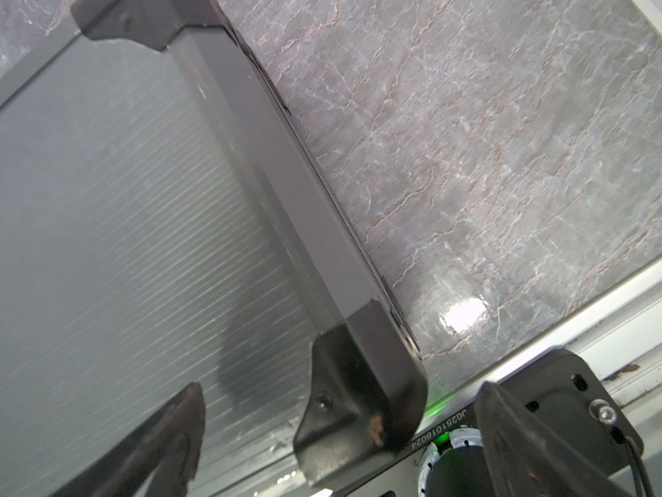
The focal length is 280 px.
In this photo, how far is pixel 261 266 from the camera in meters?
0.098

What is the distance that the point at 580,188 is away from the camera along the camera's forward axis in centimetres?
17.1

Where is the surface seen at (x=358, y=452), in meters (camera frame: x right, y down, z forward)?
(0.009, 0.062, 0.093)

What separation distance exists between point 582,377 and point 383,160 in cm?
18.1

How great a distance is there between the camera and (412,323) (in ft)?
0.631

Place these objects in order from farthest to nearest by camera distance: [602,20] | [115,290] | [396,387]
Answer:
[602,20], [115,290], [396,387]

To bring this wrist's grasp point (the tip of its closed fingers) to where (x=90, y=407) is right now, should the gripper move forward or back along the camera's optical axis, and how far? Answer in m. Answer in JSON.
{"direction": "forward", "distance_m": 0.019}

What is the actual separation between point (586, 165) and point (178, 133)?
0.229 meters

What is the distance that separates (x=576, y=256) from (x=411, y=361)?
15.2cm

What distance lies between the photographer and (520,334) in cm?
17.9

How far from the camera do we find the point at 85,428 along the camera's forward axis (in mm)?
116

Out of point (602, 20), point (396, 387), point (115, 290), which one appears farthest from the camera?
point (602, 20)

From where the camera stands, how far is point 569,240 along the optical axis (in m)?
0.172

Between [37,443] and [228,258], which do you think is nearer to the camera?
[228,258]

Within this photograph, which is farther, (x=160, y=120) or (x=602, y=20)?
(x=602, y=20)

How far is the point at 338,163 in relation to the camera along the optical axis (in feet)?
0.655

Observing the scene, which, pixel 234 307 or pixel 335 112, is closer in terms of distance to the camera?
pixel 234 307

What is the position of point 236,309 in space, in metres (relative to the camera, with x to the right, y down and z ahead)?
(-0.034, 0.020, 0.101)

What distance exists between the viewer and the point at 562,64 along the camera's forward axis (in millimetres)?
171

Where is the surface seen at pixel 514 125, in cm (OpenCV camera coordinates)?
(12.1, -7.5, 17.6)

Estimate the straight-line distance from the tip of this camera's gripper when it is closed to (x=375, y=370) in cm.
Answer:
1.7

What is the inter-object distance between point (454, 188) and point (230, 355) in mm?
163

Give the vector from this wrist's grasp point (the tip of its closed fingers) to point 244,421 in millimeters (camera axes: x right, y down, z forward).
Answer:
(-34, 9, 5)

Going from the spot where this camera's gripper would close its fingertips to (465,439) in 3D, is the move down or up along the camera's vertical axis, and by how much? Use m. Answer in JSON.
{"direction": "down", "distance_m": 0.067}

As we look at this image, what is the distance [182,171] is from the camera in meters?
0.105

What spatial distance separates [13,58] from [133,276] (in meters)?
0.303

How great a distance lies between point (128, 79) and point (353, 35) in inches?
5.98
